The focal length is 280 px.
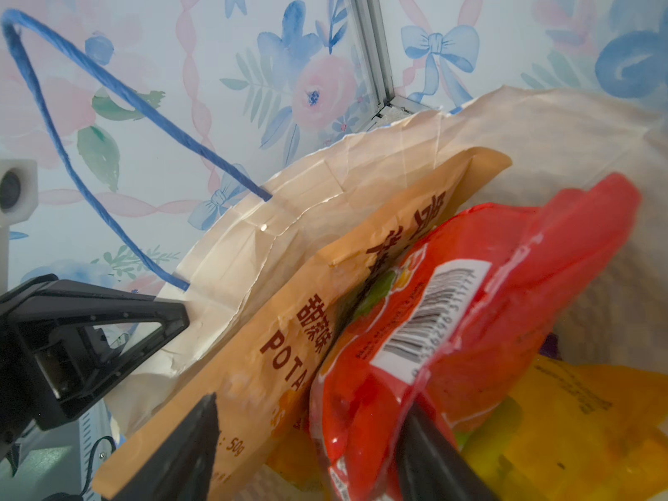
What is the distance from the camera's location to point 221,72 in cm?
40.9

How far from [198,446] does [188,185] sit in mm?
472

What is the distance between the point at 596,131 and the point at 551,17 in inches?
12.07

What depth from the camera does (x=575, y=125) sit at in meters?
0.13

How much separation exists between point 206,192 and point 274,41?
258 mm

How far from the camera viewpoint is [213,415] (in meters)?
0.09

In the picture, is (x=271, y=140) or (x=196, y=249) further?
(x=271, y=140)

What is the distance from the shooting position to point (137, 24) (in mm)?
320

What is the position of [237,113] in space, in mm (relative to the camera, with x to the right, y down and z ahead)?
(-164, -214, 457)

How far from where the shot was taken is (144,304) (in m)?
0.15

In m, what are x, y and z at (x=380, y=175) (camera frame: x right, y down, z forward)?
(0.026, -0.041, 0.167)

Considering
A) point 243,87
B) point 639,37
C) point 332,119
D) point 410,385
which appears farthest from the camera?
point 332,119

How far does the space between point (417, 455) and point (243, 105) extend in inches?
19.71

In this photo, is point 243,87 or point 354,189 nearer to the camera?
point 354,189

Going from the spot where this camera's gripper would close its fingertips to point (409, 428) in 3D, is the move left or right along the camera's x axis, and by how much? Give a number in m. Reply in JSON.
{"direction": "right", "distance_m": 0.029}

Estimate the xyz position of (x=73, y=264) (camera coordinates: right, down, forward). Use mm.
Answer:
(-414, 20, 407)

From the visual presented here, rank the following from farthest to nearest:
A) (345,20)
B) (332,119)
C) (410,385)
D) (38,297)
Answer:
1. (332,119)
2. (345,20)
3. (38,297)
4. (410,385)

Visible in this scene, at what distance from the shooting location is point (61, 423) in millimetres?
137

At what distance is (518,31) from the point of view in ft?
1.18

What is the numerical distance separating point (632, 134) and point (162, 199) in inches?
20.51

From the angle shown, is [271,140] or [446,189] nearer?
[446,189]

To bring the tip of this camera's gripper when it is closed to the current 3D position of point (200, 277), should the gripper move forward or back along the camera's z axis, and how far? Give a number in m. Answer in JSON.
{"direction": "forward", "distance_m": 0.074}

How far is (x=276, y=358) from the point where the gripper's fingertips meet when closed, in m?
0.04

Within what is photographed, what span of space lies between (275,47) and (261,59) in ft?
0.10

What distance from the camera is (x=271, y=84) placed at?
469mm

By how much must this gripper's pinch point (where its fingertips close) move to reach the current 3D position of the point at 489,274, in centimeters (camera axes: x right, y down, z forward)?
(6.2, -4.3, 1.0)

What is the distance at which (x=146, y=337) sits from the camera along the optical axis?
0.532 feet
